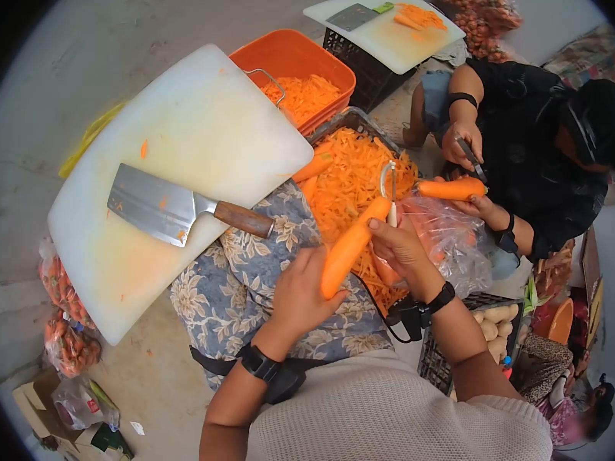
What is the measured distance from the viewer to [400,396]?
19.4cm

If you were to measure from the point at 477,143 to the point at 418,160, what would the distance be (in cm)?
56.7

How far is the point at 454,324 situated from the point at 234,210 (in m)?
0.367

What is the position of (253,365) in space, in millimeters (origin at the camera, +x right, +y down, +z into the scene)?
(-77, 184, 281)

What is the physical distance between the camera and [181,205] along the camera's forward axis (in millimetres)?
330

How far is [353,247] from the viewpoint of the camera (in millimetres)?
320

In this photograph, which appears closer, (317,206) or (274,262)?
(274,262)

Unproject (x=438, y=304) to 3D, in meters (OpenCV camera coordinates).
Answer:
(0.193, 0.108, 0.300)

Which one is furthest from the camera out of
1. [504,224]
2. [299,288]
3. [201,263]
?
[504,224]

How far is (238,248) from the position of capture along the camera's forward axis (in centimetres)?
37.3

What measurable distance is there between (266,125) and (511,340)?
3.693ft

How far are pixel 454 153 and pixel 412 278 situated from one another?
0.778ft

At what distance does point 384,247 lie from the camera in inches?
13.48

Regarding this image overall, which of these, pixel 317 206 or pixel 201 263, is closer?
pixel 201 263

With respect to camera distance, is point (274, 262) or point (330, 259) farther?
point (274, 262)

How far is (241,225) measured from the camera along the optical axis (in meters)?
0.329

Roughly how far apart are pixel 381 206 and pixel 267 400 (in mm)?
325

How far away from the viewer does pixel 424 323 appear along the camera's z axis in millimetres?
301

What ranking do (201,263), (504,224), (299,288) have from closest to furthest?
(299,288) < (201,263) < (504,224)

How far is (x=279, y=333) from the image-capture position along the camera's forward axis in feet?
0.983

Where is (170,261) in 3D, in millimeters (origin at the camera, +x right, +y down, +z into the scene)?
(-216, 45, 325)

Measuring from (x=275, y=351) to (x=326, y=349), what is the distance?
0.287 ft

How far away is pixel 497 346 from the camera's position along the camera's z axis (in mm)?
596
